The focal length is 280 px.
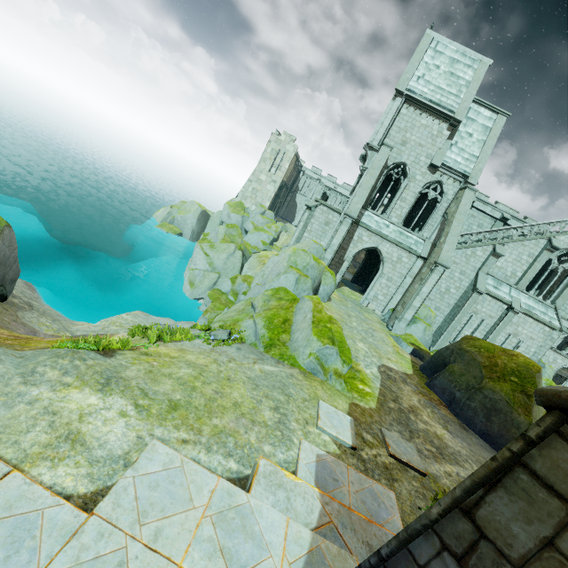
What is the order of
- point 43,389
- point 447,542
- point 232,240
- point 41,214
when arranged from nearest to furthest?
point 447,542, point 43,389, point 232,240, point 41,214

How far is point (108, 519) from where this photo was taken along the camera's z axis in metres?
3.20

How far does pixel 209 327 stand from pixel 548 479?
8.41m

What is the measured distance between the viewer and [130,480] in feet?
12.0

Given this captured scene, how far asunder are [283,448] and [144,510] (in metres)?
2.79

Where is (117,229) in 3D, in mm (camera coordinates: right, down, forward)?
(-36200, -11874, 61781)

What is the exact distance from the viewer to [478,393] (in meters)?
12.0

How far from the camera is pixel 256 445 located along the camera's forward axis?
17.5 feet

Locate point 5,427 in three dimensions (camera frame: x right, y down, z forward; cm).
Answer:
(-362, 186, 370)

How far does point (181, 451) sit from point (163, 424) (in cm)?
56

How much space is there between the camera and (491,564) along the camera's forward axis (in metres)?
2.27

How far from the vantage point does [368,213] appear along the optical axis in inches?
925

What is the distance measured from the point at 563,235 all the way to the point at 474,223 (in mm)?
6002

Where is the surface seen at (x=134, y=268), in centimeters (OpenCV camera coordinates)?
(-1692, -176, 3212)

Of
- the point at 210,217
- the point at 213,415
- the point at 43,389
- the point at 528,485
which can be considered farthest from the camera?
the point at 210,217

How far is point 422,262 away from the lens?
22828mm

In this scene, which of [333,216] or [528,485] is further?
[333,216]

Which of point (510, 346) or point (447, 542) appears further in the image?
point (510, 346)

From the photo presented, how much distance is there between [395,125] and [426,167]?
4070 millimetres

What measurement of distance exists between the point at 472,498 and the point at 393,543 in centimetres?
94

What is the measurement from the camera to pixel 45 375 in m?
4.59

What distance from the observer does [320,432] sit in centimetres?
657

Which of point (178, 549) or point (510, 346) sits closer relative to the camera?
point (178, 549)
